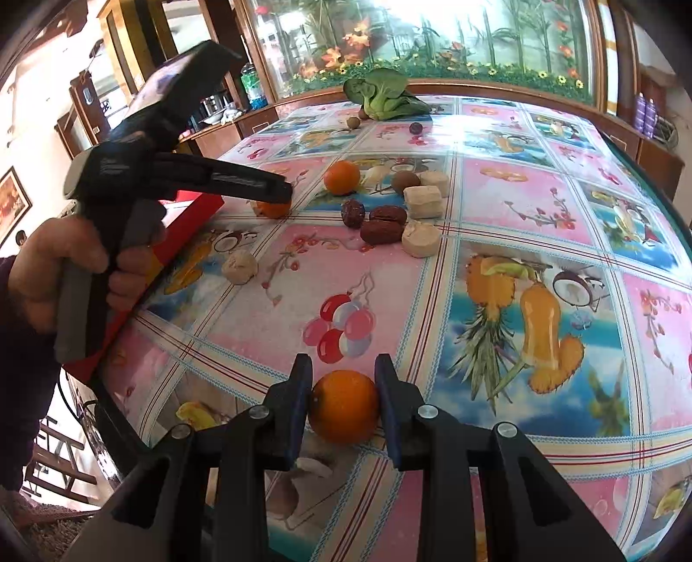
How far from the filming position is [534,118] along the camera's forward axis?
33.8 centimetres

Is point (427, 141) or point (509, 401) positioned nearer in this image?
point (509, 401)

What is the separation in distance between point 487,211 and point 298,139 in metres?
0.36

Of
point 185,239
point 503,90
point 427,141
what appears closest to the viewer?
point 185,239

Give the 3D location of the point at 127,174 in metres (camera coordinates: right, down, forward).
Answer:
(-0.108, -0.055, 0.092)

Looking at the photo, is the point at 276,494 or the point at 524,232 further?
the point at 524,232

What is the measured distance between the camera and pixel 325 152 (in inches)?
13.12

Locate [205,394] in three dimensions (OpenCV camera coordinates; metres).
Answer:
(-0.080, 0.064, 0.126)

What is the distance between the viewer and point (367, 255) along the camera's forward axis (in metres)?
0.18

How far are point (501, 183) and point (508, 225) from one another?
69mm

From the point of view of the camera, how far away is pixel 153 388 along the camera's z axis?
0.13m

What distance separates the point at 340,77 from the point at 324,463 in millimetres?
1448

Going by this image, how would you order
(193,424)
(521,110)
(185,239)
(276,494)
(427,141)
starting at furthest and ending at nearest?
1. (521,110)
2. (427,141)
3. (185,239)
4. (193,424)
5. (276,494)

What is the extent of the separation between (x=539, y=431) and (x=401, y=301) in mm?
101

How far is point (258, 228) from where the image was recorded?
233mm

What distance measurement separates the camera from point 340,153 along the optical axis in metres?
0.32

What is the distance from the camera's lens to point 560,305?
0.390ft

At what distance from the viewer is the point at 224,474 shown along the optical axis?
0.05 metres

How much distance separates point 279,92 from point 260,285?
1.50 metres

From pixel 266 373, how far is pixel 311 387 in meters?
0.04

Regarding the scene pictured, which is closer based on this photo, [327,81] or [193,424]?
[193,424]

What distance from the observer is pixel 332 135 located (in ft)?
1.29

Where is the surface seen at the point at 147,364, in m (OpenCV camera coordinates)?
(-0.144, 0.059, 0.147)
